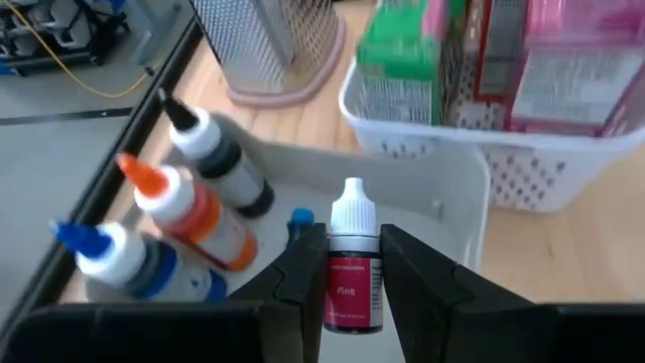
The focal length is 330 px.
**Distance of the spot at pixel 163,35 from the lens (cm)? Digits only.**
247.8

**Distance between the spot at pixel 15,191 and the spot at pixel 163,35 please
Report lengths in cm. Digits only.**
143.6

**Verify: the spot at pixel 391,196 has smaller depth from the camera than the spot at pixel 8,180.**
Yes.

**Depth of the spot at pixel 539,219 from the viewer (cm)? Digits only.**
21.2

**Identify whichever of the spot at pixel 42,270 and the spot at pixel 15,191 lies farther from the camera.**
spot at pixel 15,191

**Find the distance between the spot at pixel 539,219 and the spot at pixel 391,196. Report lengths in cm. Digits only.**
9.7

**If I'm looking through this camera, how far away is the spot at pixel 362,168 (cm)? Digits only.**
21.1

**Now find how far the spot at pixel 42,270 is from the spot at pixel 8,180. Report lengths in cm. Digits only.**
233.9

